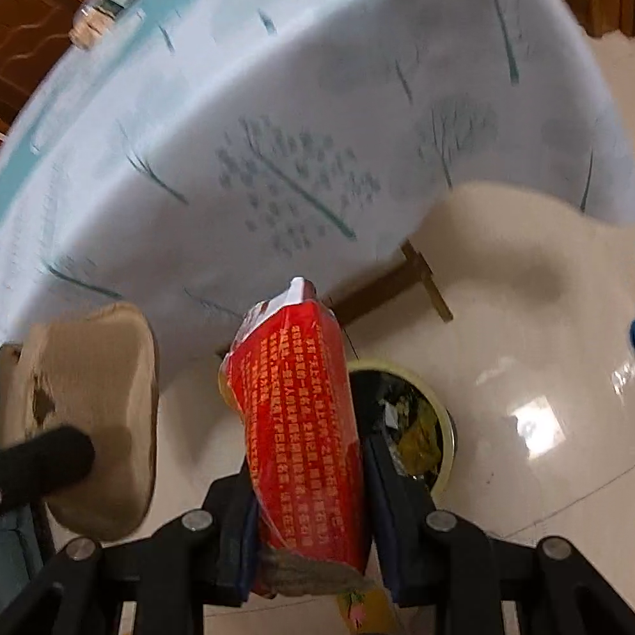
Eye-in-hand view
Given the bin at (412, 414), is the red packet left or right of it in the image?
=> left
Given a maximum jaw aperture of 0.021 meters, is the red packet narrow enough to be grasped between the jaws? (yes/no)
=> no
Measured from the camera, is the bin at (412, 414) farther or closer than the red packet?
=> farther
